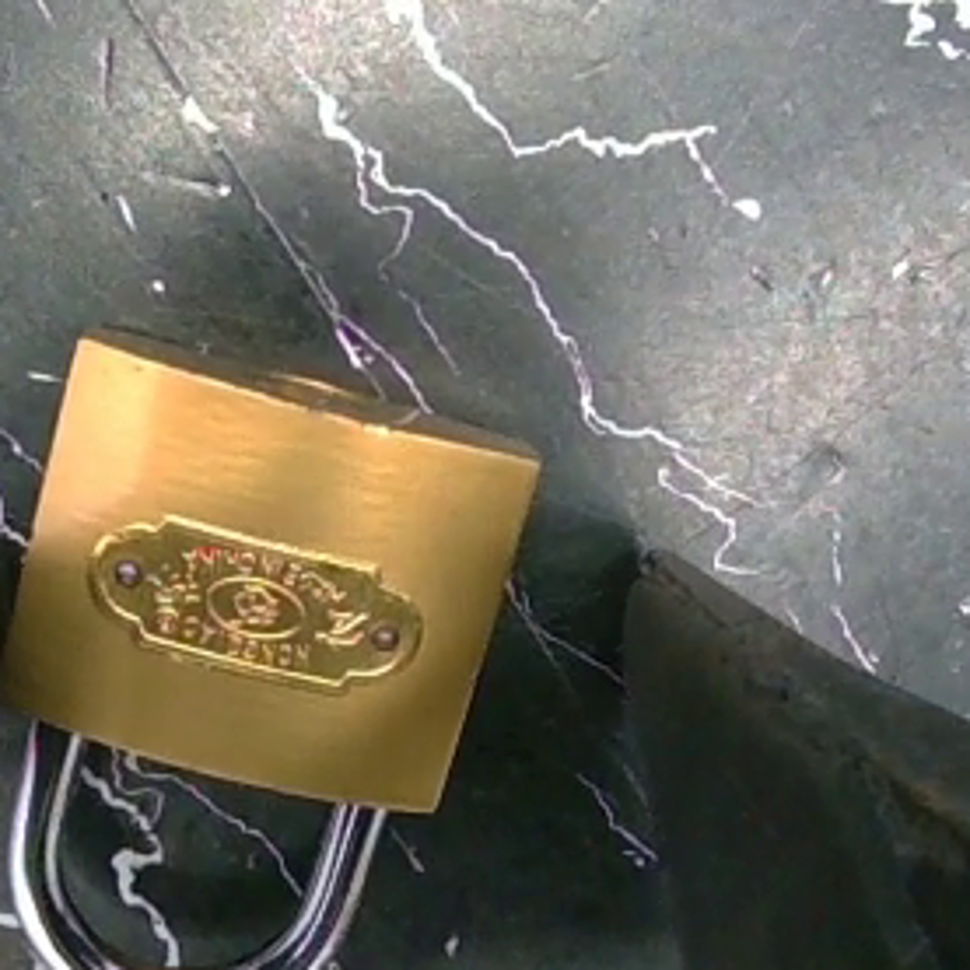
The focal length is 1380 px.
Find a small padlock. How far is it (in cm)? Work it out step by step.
Location: (267, 565)
Edge pixels: (8, 646), (450, 757)
Apparent span = √((450 - 8)² + (757 - 646)²) = 456 px
Physical span ≈ 4.6 cm
Depth = focal length · physical span / apparent span = 1380 · 4.6 / 456 = 13.9 cm
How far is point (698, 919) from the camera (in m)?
0.11
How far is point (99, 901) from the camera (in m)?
0.16
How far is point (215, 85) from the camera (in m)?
0.14
